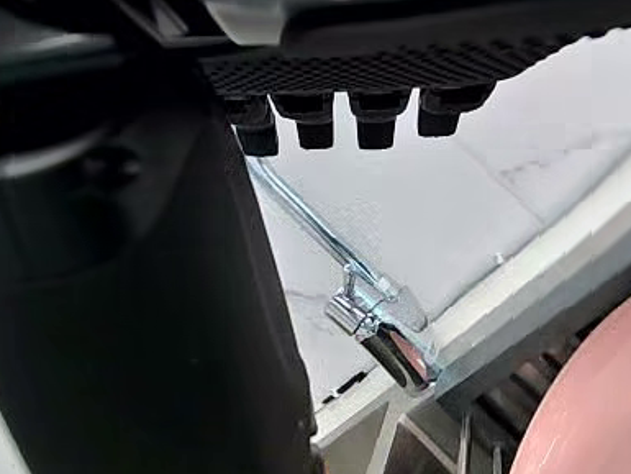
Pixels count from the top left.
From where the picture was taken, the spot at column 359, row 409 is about 52.3 centimetres away.
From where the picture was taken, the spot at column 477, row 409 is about 35.1 centimetres away.
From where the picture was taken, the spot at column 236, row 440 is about 6.2 centimetres away.
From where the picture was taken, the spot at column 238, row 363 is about 6.0 centimetres away.
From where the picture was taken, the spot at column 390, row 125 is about 14.3 centimetres away.
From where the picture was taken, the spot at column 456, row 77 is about 8.5 centimetres away.
